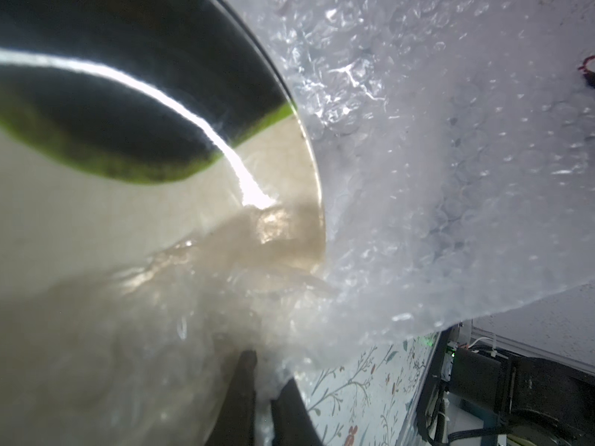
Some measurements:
Prompt: What is the true 3D distance from the surface at column 569, row 422 to the surface at column 399, row 344? A rough figure will do.
Response: 24 centimeters

Prompt: distance camera the surface at column 369, row 57
A rough figure will do.
Response: 12 centimeters

Prompt: What's the range from the camera to the surface at column 245, row 384? A rough figure will do.
Response: 7 centimeters

